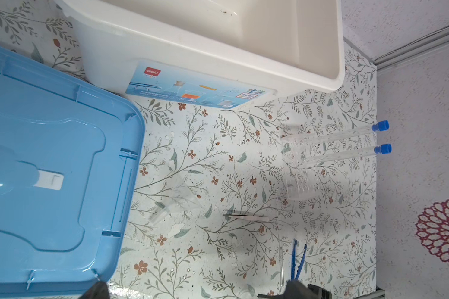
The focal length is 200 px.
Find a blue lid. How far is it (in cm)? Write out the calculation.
Location: (35, 144)
Opposite edges: (36, 62), (36, 295)
Size in the image = 295 - 62 = 233 px
Actual size ~ 25.7 cm
Distance from the camera = focal length * actual size / size in the image = 200 * 25.7 / 233 = 22.1 cm
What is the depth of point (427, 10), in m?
0.555
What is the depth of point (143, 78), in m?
0.233
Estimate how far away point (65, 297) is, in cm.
25.6
